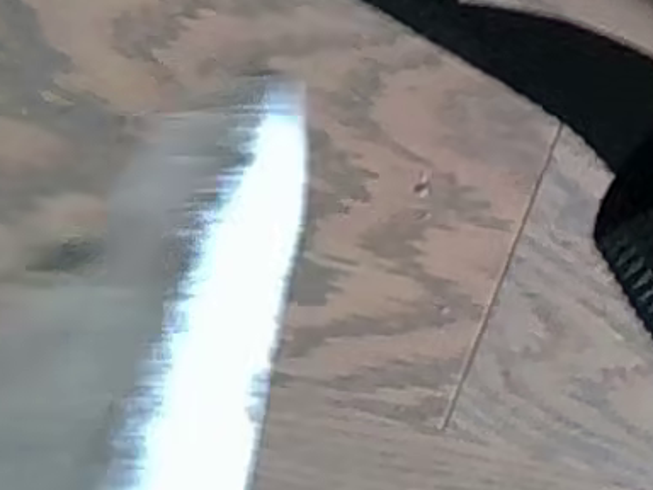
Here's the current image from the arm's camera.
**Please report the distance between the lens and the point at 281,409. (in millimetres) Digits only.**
353

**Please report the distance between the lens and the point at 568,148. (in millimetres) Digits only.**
271

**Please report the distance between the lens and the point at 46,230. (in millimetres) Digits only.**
329

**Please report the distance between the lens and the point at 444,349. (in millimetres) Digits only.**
322

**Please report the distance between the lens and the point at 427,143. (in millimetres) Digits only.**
281

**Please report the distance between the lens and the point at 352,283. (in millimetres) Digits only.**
315

